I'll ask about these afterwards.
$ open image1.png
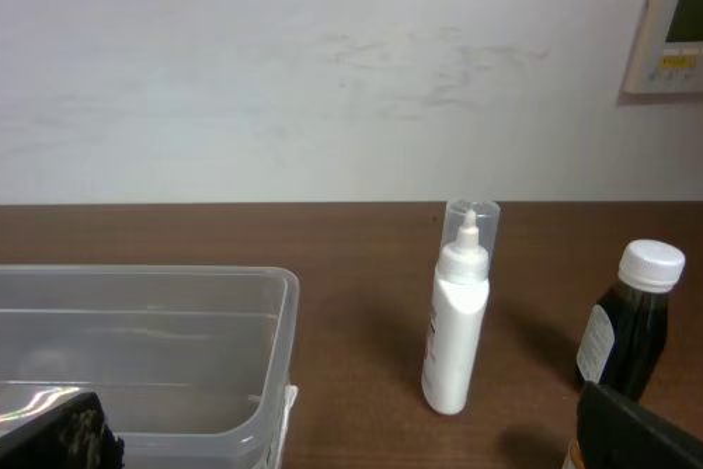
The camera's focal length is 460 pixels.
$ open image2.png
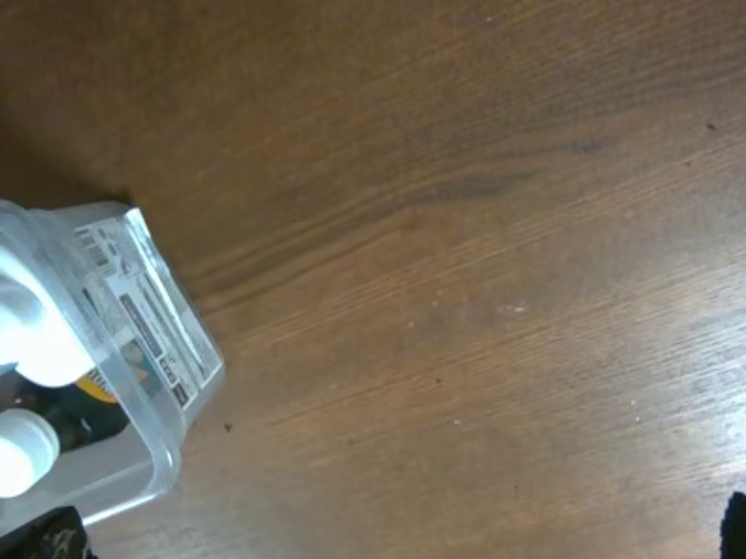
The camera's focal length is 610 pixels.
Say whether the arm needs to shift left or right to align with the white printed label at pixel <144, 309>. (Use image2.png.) left
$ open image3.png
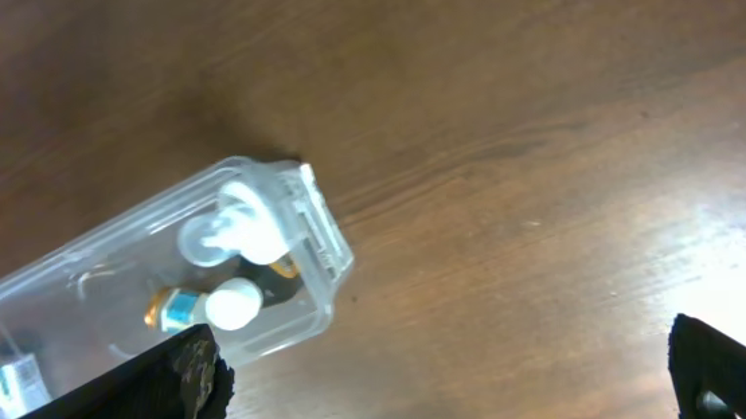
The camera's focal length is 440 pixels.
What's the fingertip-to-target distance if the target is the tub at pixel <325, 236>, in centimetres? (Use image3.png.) 26.2 centimetres
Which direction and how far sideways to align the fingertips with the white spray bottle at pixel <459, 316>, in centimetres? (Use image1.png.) right: 7.7 centimetres
